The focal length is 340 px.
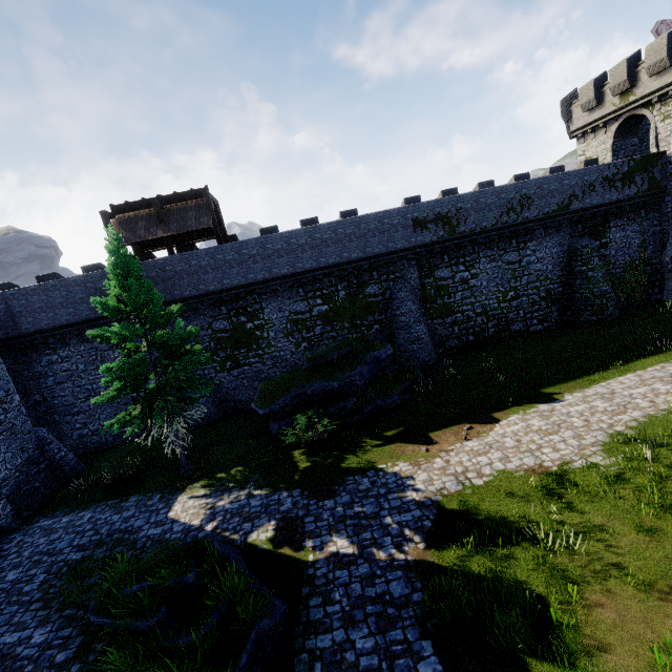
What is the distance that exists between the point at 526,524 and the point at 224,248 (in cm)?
1921

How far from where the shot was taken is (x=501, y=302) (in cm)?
2378

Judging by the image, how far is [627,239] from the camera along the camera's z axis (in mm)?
24234

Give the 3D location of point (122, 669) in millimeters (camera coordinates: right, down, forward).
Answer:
(-4183, 6527, 6578)

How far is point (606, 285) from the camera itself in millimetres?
22766

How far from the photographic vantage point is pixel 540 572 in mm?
7562

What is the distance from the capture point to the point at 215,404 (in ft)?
71.9

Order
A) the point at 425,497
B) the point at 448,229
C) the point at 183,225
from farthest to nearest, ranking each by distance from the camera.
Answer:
the point at 448,229, the point at 183,225, the point at 425,497

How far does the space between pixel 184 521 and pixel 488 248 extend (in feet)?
75.5

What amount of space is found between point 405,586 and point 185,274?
18.8m

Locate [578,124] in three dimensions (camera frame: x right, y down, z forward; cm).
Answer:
(2027, -1772, 2814)

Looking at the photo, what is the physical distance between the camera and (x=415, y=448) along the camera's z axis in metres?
13.6

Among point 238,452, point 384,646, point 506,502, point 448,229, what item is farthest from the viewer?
point 448,229

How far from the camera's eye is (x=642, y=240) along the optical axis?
24.4 m

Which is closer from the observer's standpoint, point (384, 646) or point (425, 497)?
point (384, 646)

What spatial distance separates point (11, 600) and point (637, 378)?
24.4 m

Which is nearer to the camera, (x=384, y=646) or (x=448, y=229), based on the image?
(x=384, y=646)

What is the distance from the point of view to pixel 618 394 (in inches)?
542

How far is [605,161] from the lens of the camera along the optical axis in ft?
89.0

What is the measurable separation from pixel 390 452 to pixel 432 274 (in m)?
13.4

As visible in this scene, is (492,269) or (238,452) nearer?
(238,452)

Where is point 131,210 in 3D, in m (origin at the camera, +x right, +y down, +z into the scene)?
(-12.77, -7.85, 21.02)

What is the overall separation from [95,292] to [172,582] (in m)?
17.9
